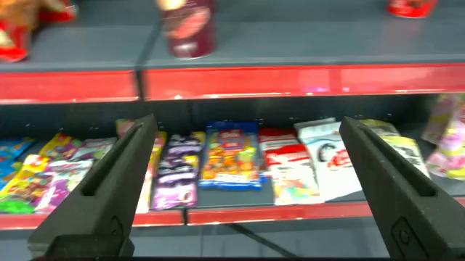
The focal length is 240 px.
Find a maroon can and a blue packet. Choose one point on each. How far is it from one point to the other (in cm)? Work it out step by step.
Maroon can: at (186, 14), depth: about 28.3 cm
Blue packet: at (231, 156), depth: about 67.6 cm
Gap across the image: about 21.4 cm
Depth gap = 67.6 - 28.3 = 39.3 cm
Straight-line distance = sqrt(gap across the image^2 + depth gap^2) = sqrt(21.4^2 + 39.3^2) = 44.7 cm
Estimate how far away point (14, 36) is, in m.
0.328
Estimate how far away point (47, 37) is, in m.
0.378
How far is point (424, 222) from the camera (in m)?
0.069
